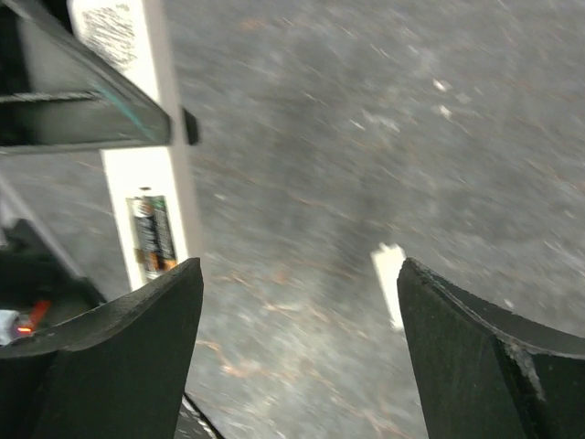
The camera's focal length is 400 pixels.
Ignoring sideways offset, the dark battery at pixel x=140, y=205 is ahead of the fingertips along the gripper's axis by 44 millimetres.
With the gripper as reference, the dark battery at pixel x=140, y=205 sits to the left.
